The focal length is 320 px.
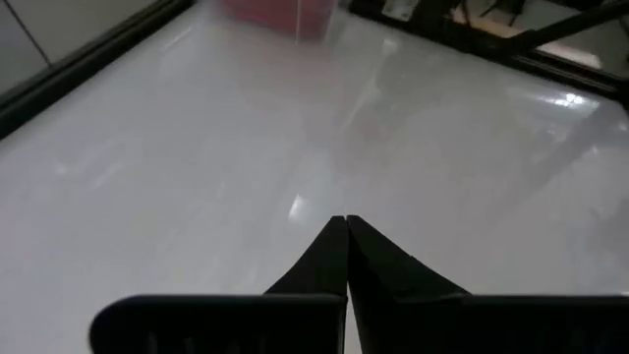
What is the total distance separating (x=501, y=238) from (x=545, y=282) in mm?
54

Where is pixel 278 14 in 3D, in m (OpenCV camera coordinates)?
(-0.055, -0.237, 0.452)

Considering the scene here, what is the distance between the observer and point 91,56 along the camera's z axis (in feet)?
1.201

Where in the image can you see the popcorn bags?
[265, 10]

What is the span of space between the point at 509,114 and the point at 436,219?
9.91 inches

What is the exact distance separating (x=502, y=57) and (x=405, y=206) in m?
0.394

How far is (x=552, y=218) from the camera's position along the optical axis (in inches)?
13.98

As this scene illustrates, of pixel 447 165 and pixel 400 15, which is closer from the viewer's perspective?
pixel 447 165

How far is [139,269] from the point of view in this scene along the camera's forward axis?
9.82 inches

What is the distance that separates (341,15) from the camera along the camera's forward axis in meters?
0.550

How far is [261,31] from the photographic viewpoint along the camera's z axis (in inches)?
19.00

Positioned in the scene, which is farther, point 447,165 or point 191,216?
point 447,165

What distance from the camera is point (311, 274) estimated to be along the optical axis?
67 mm

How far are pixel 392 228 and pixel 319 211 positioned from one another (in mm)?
73

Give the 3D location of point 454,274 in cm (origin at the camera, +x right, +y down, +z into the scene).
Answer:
(12.7, 8.7, 29.3)

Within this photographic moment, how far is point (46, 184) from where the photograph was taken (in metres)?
0.279

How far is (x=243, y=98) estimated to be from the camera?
1.276ft

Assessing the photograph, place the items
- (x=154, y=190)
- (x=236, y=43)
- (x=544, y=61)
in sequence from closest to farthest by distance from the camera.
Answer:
(x=154, y=190) < (x=236, y=43) < (x=544, y=61)
